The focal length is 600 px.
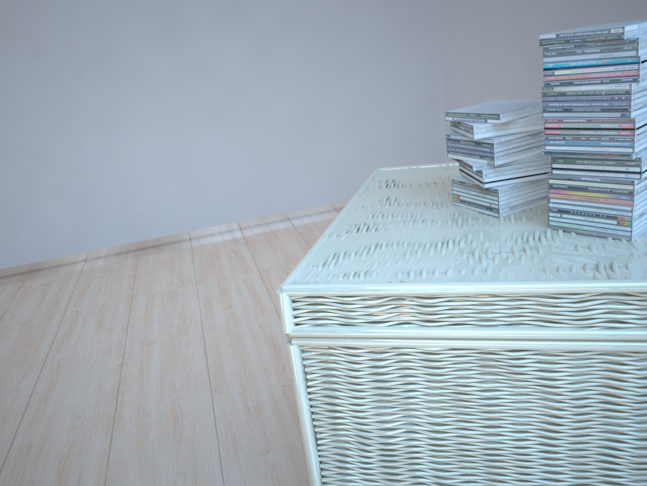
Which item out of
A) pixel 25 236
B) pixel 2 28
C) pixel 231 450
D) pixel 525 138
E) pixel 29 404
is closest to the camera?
pixel 525 138

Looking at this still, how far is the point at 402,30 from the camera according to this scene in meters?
2.91

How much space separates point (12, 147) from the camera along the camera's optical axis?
263cm

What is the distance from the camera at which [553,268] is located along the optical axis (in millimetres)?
803

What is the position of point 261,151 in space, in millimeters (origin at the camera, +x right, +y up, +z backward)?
(-301, 445, -2908)

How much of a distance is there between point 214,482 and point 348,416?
48 cm

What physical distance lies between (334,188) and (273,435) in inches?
72.3

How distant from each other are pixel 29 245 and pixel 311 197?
1.35 metres

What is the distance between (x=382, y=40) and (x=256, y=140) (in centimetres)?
78

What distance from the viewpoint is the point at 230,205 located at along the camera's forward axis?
9.66 feet

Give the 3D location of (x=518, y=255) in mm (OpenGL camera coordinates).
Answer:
(280, -18, -860)

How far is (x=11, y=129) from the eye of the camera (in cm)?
261

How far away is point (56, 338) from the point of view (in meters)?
2.05

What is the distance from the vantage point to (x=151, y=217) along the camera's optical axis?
287 centimetres

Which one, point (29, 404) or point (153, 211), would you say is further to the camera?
point (153, 211)

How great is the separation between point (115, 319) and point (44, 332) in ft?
0.82

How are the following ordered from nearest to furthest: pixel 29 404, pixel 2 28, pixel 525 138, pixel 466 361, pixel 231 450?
pixel 466 361 < pixel 525 138 < pixel 231 450 < pixel 29 404 < pixel 2 28

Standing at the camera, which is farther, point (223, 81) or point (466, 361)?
point (223, 81)

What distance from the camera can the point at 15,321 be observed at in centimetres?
224

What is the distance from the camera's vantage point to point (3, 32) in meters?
2.50

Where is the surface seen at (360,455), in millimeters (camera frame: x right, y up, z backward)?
(58, -333, -935)

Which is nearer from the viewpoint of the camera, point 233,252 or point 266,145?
point 233,252

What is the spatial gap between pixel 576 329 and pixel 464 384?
17 centimetres
